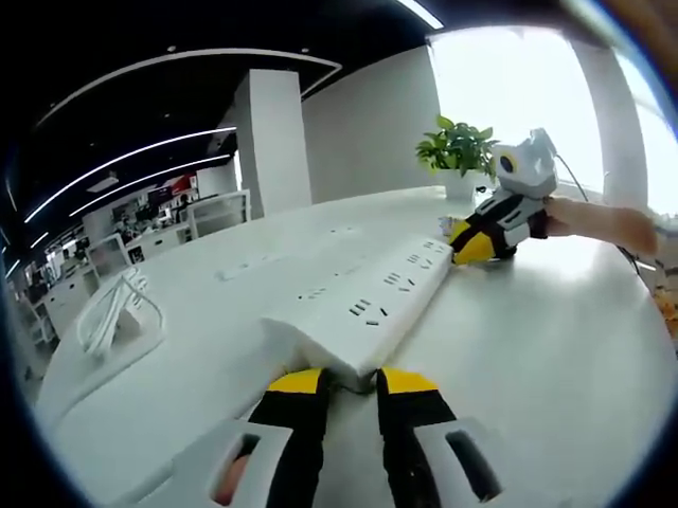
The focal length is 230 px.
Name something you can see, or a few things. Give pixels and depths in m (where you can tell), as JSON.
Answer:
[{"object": "desk", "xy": [551, 349]}, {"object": "power strip", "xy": [366, 308], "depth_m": 0.136}]

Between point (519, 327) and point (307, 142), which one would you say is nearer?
point (519, 327)

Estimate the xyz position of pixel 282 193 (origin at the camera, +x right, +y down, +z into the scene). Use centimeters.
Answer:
(-85.8, -95.3, 267.2)

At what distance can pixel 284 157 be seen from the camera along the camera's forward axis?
2.525m

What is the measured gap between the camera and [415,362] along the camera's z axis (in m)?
0.129

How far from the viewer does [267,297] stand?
22.9 cm

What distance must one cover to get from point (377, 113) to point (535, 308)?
9.688 feet

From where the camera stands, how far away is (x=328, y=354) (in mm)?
106

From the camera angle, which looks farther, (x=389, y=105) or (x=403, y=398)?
(x=389, y=105)

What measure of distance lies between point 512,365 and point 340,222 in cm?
48.0

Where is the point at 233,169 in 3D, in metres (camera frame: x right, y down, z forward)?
(-2.911, -2.458, 4.711)

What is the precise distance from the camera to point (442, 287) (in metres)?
0.206

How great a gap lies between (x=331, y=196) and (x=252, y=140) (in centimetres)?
160.3

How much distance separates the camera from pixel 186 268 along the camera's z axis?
367 millimetres

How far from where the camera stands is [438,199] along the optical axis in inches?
31.48

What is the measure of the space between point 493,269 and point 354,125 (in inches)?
121.95

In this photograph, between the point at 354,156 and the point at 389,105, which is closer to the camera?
the point at 389,105

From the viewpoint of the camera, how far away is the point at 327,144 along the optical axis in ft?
10.149
